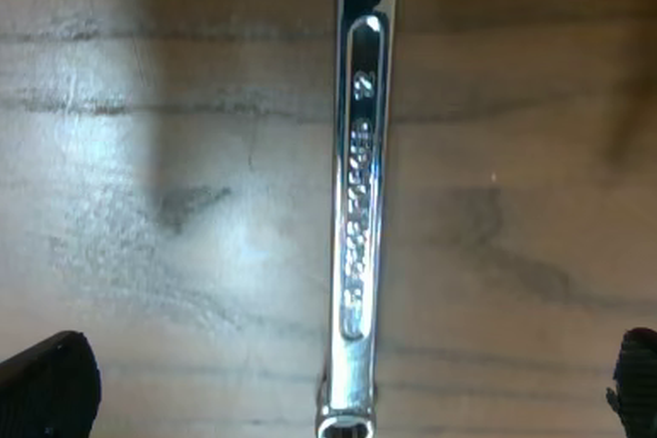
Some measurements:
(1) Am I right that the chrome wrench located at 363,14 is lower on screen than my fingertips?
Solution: No.
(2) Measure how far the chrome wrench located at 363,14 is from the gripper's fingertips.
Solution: 2.4 in.
